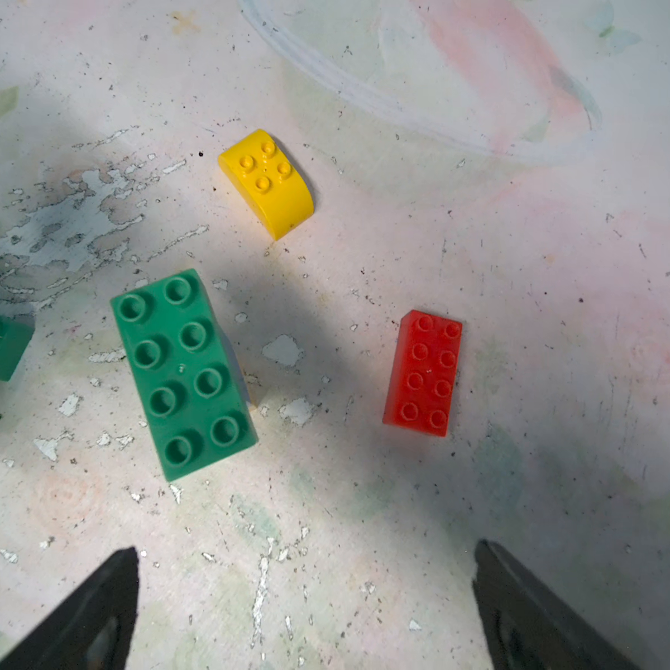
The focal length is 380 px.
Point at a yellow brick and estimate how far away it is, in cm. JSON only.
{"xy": [257, 166], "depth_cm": 23.3}
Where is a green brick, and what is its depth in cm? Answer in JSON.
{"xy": [186, 371], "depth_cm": 13.0}
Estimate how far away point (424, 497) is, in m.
0.22
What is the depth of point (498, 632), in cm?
8.2
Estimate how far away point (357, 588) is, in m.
0.21
